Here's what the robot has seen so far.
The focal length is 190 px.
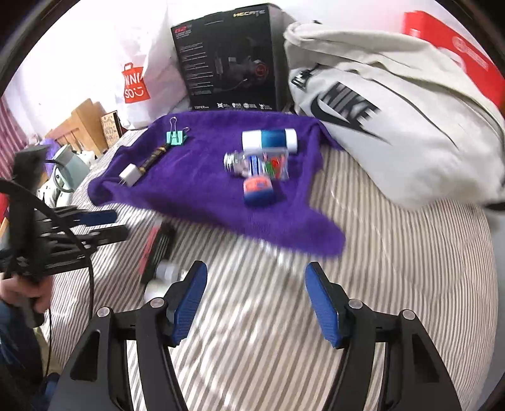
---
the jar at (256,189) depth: 216 millimetres.
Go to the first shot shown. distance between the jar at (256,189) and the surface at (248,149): 57 millimetres.
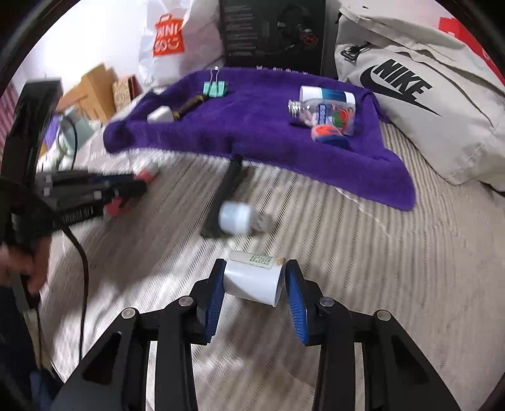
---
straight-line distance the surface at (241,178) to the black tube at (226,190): 32 millimetres.
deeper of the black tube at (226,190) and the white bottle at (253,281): The black tube.
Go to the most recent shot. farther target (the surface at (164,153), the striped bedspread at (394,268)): The surface at (164,153).
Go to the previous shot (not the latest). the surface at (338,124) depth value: 230 millimetres.
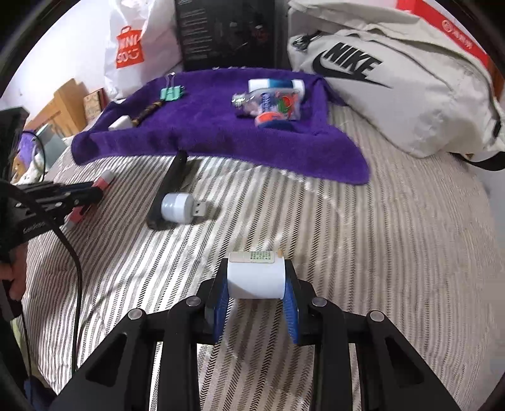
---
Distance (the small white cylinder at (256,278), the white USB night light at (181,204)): 78 millimetres.
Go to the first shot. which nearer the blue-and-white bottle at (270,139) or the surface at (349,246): The surface at (349,246).
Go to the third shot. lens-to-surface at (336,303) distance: 113 millimetres.
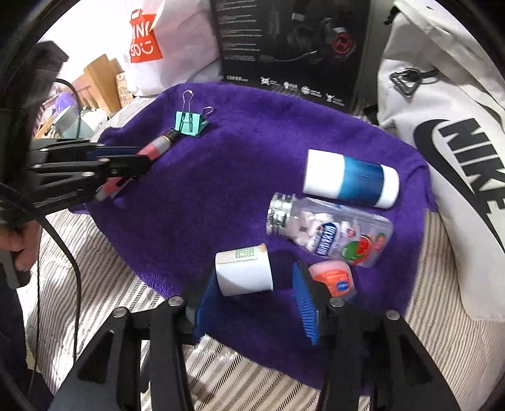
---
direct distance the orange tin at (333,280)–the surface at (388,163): 122 millimetres.
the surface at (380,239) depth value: 102 millimetres.
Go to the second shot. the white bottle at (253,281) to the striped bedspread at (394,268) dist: 118 millimetres.
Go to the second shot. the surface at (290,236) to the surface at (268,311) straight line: 58 millimetres.
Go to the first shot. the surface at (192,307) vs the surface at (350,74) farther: The surface at (350,74).
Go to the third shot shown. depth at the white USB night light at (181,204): 135 millimetres.
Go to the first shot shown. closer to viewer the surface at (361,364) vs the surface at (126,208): The surface at (361,364).
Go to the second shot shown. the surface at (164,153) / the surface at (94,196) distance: 123 millimetres.
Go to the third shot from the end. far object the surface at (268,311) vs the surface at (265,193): The surface at (265,193).
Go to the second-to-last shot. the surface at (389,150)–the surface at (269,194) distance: 178 millimetres.
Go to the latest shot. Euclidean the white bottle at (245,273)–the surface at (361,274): 85 millimetres.
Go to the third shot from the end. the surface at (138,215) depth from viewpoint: 166 millimetres.
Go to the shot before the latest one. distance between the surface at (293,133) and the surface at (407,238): 137 millimetres.
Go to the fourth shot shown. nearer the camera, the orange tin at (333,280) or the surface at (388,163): The orange tin at (333,280).
